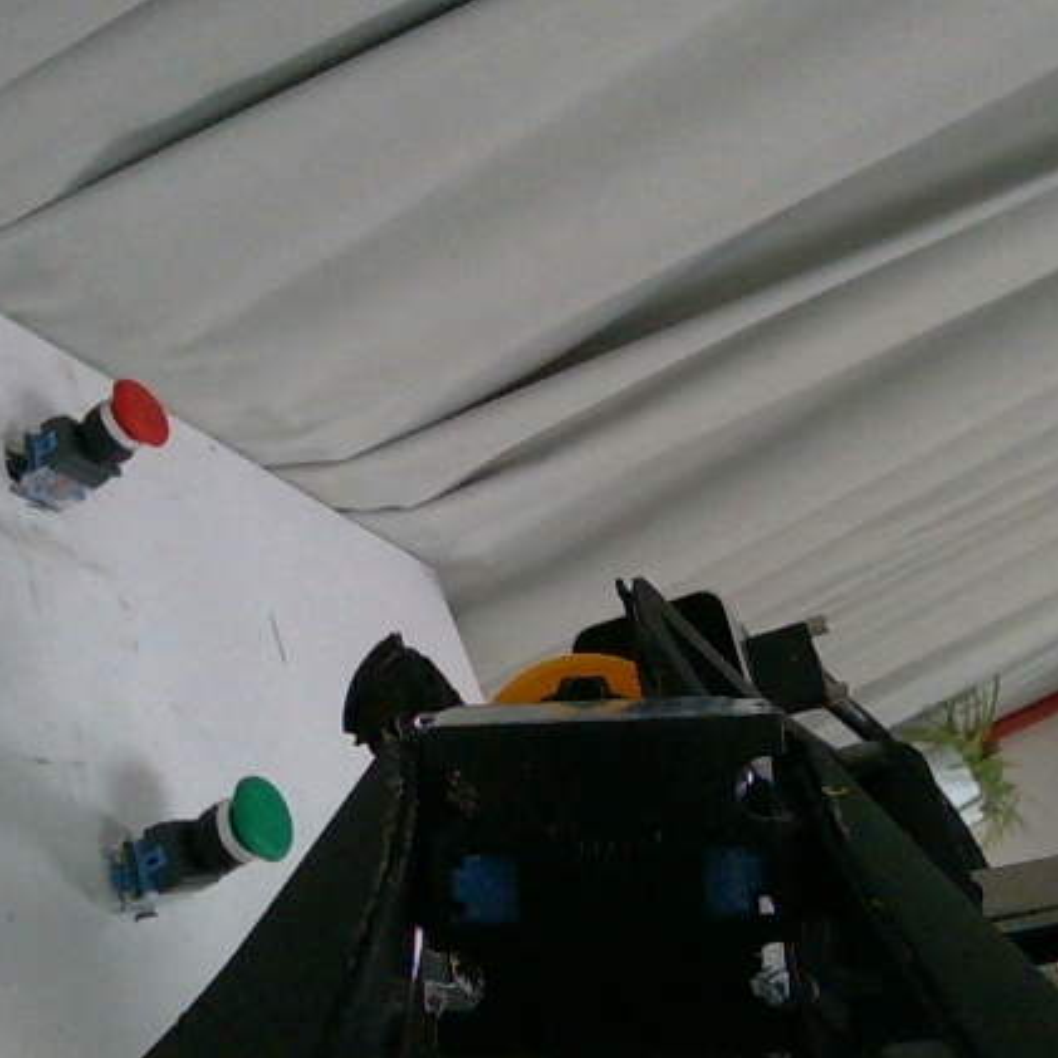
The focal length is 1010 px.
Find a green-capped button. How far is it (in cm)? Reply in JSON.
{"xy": [262, 820], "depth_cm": 43.0}
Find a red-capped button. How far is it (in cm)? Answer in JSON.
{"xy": [134, 405], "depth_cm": 50.3}
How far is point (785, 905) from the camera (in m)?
0.086
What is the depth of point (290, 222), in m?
0.547
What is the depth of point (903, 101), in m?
0.616
